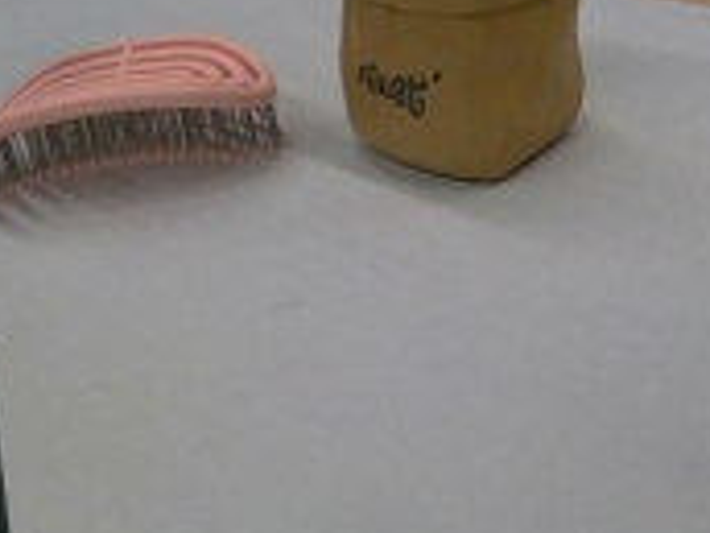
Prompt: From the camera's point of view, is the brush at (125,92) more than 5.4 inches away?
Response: yep

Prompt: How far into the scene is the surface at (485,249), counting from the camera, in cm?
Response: 27.4 centimetres

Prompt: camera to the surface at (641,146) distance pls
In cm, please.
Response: 31.1 centimetres

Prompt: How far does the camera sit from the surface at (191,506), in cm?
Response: 20.7 centimetres

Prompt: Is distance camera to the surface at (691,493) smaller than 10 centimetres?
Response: nope

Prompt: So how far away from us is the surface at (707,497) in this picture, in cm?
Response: 18.7 centimetres

